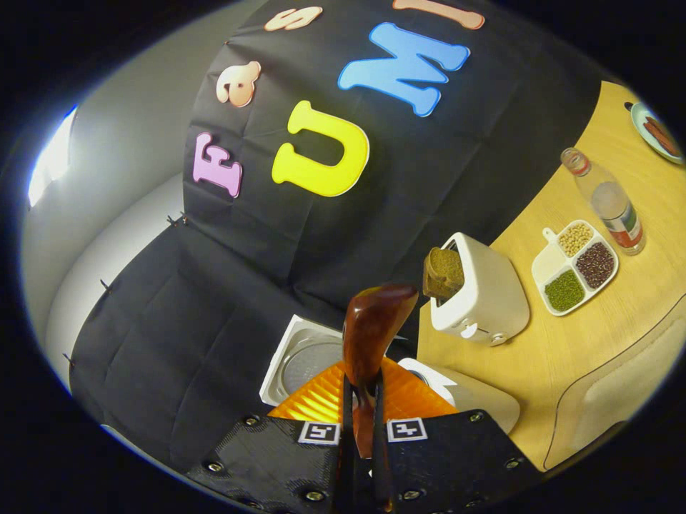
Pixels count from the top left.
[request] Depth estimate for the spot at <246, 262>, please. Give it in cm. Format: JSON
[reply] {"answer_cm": 124.2}
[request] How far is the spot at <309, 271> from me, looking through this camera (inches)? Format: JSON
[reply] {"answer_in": 44.2}
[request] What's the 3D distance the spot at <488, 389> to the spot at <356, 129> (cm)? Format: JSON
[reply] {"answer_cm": 81.0}
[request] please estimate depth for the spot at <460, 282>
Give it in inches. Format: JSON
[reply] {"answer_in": 15.0}
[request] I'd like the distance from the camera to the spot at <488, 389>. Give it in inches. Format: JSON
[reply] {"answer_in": 9.8}
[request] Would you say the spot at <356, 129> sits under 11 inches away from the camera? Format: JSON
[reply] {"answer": false}
